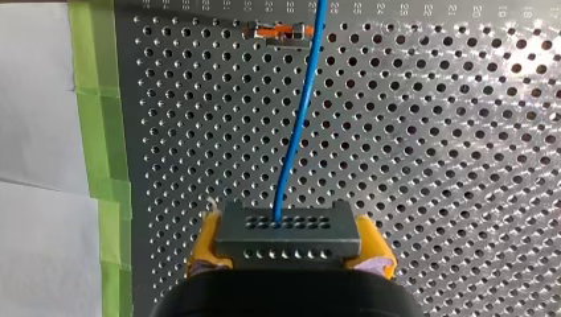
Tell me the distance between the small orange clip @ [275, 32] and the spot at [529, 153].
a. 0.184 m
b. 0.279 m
b

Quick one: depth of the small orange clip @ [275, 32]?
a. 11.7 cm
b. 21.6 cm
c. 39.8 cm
b

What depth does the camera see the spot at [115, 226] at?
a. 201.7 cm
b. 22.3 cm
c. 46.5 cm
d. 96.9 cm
c

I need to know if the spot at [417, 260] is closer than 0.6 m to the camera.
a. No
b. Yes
b

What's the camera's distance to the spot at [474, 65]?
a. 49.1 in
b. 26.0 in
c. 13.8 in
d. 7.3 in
c

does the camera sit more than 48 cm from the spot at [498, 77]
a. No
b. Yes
a

